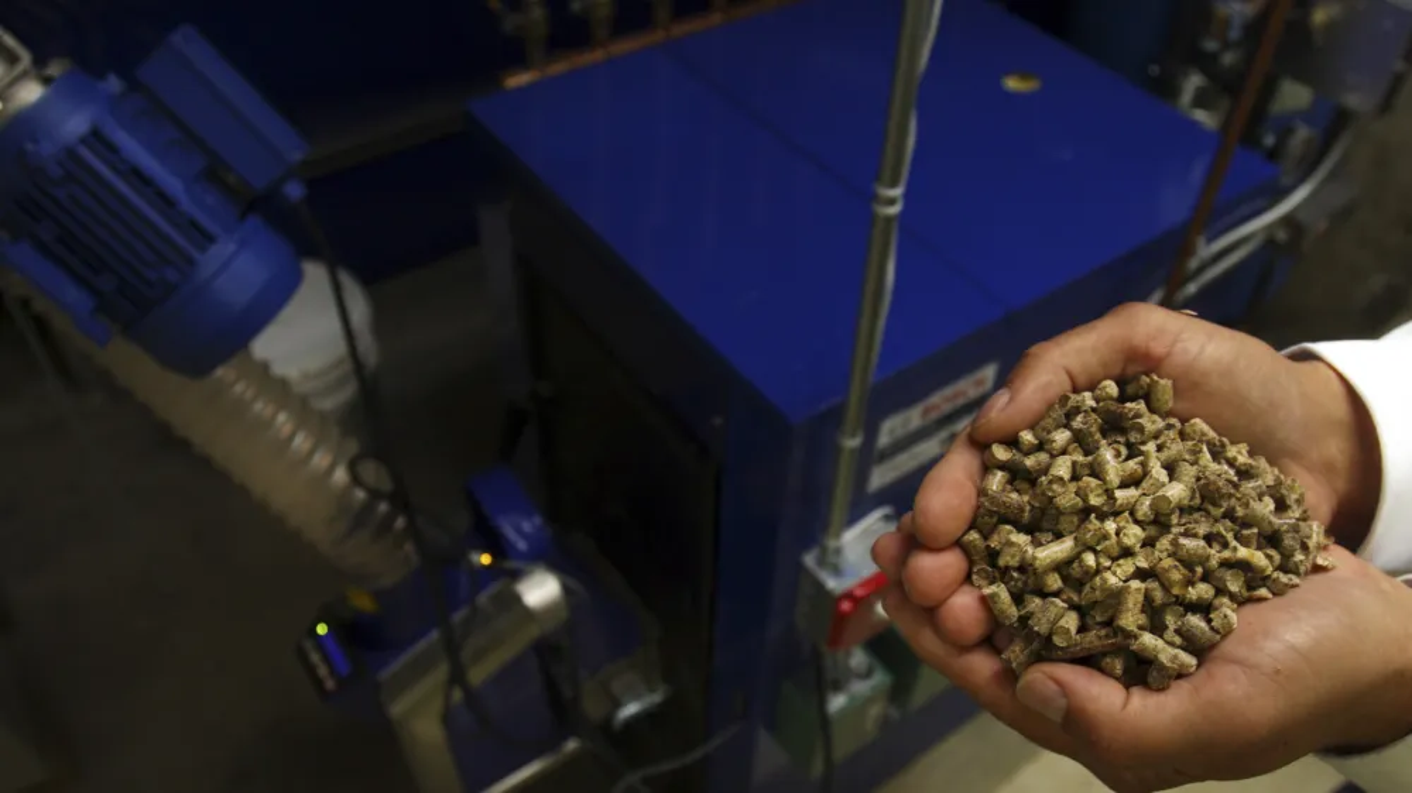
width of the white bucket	25 cm.
